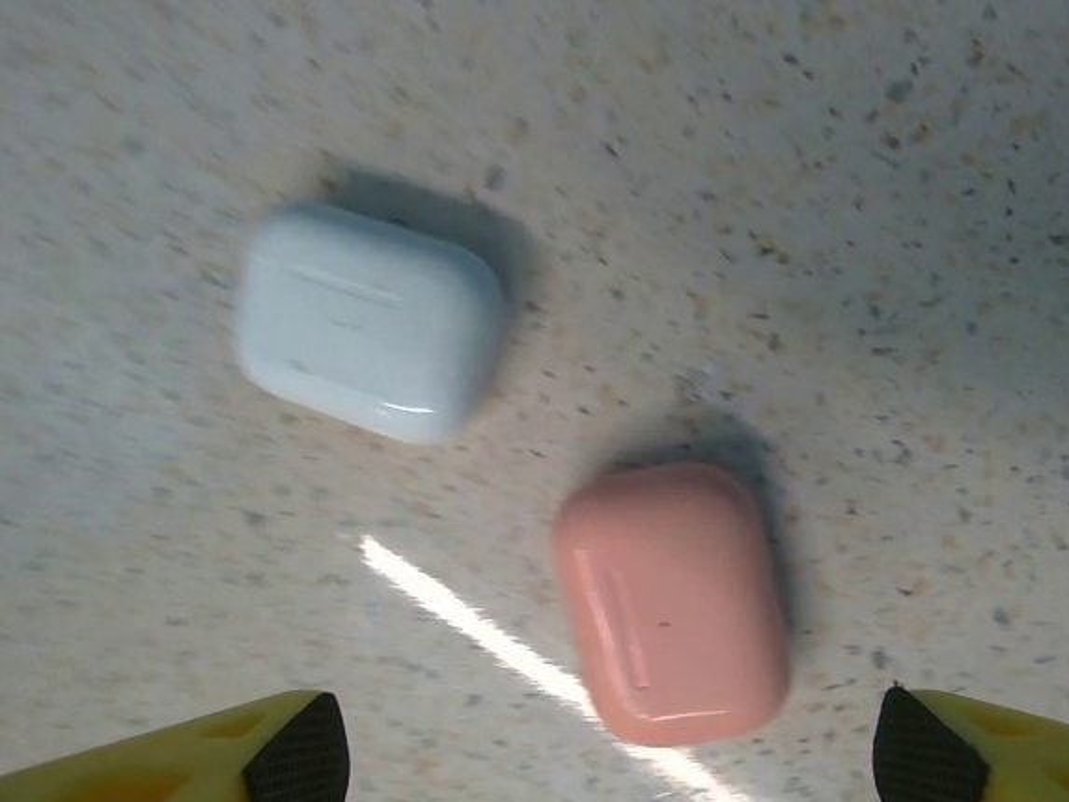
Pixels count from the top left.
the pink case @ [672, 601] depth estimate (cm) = 15
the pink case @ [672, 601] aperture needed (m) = 0.04
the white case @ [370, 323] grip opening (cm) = 6
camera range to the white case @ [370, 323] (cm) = 15
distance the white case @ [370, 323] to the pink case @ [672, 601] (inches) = 3
